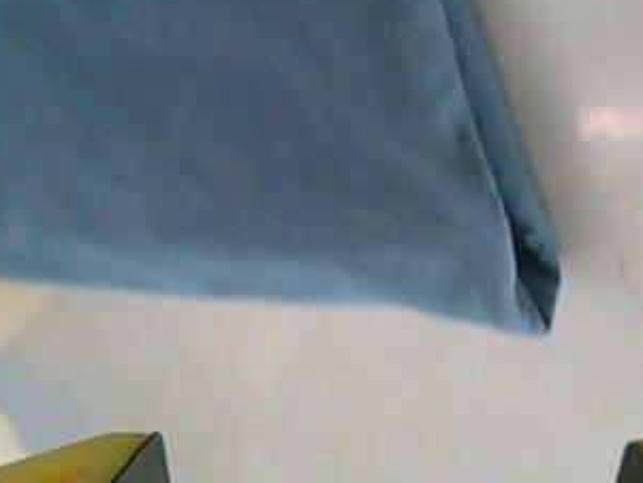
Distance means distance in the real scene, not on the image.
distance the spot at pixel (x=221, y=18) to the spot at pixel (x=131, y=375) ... 18 centimeters
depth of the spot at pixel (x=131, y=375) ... 30 centimeters
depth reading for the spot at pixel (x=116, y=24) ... 17 centimeters
